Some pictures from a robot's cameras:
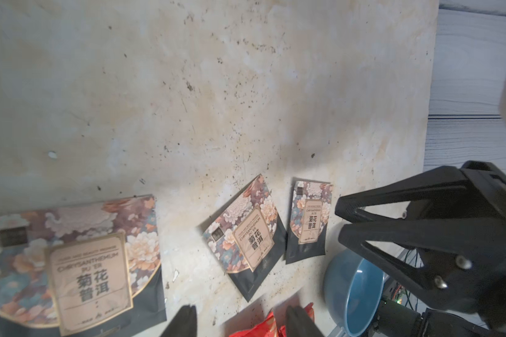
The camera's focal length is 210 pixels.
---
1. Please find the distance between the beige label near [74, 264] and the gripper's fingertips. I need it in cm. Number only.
9.7
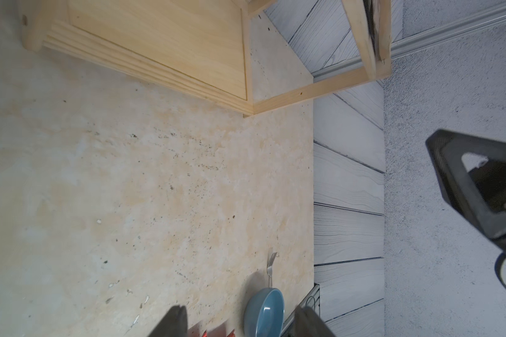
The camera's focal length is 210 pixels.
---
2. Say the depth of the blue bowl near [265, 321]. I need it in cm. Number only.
42.9
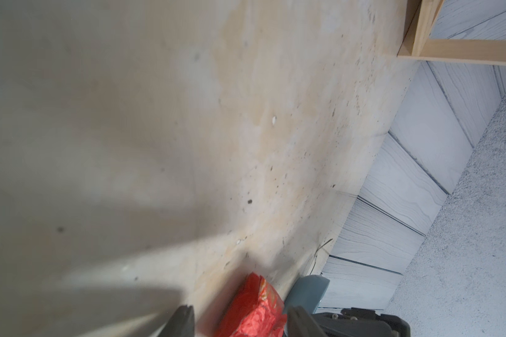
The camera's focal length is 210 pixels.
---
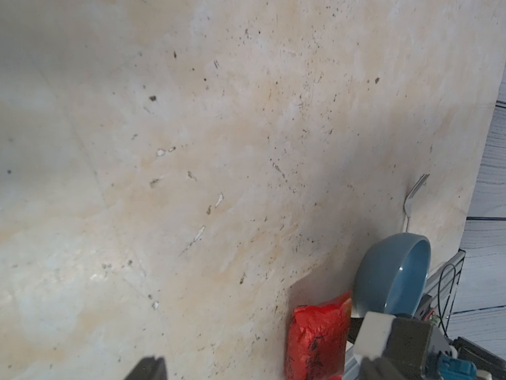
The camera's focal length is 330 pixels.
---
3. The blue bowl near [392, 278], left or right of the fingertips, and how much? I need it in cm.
13.3 to the right
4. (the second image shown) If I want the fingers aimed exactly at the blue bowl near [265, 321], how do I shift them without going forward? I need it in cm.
6.3 to the right / 32.5 down
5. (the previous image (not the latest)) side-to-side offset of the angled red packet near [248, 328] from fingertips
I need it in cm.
0.7 to the right
